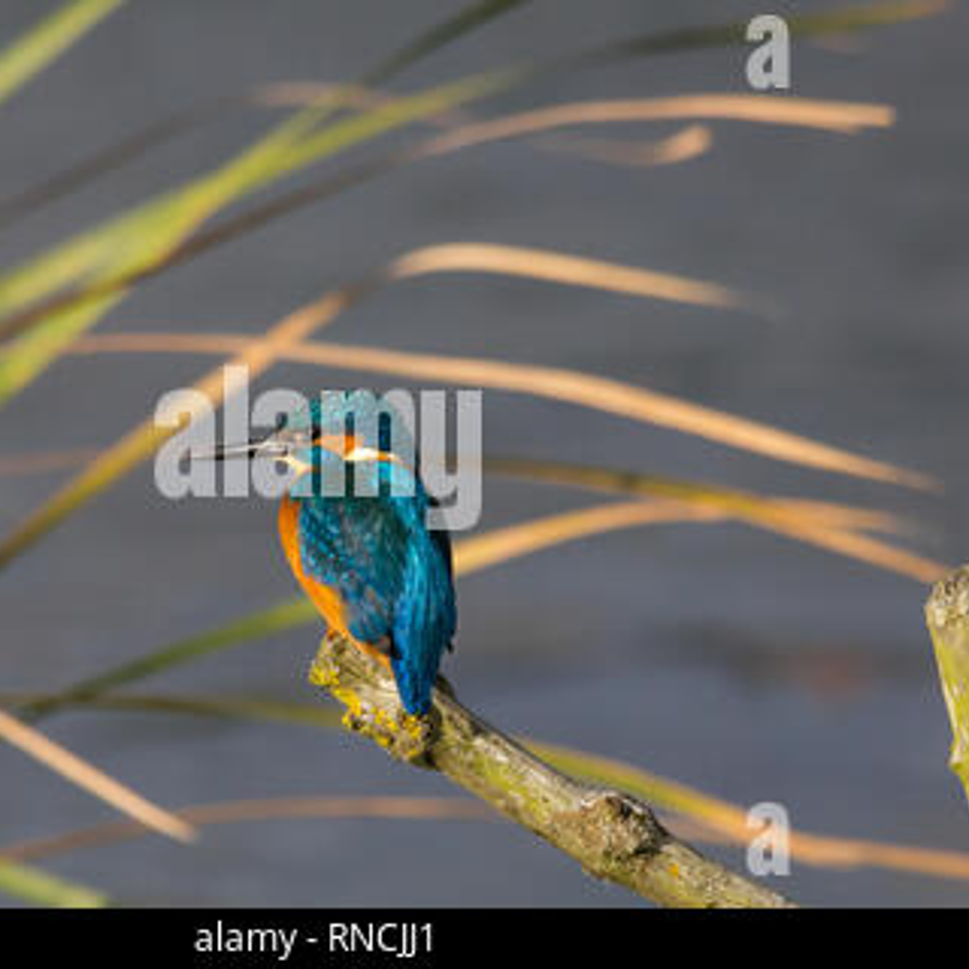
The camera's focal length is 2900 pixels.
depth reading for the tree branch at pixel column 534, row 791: 1.12 m
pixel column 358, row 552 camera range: 1.26 m
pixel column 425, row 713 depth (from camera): 1.16 m
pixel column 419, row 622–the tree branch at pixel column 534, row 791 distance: 0.13 m
